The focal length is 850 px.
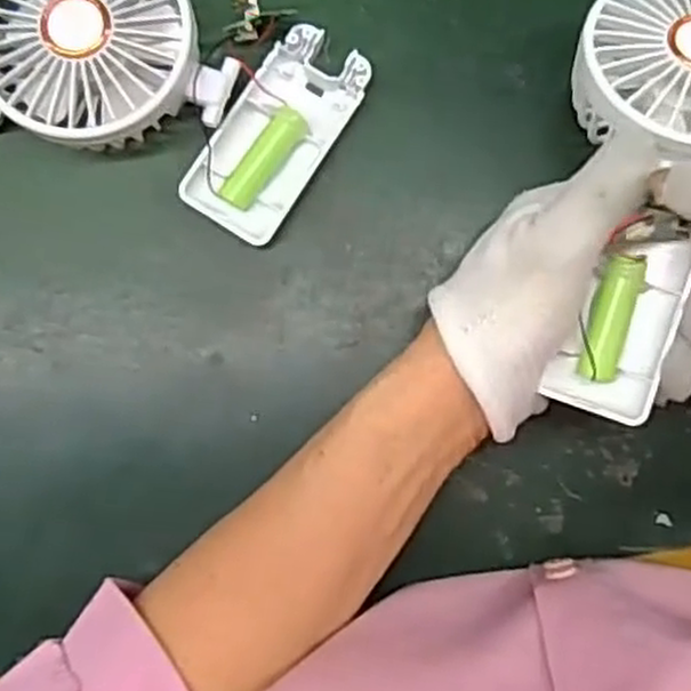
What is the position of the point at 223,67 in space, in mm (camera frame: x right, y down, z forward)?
(-51, -118, 351)

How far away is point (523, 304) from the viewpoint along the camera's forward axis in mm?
294

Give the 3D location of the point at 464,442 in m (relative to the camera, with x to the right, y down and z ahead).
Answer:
(0.045, 0.034, 0.320)

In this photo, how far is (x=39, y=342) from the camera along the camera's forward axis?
377 mm

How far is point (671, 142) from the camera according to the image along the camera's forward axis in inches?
11.52

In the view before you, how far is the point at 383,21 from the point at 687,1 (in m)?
0.13

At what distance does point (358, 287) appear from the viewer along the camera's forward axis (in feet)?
1.23

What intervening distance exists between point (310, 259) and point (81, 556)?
0.16m

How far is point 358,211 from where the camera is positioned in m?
0.38

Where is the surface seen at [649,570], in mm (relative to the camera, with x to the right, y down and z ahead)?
(128, 92, 363)

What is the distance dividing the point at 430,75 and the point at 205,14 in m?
0.10

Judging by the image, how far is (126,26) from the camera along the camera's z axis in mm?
337

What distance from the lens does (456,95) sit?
37.5cm

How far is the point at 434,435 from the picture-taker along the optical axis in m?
0.31

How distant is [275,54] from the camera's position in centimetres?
36.3
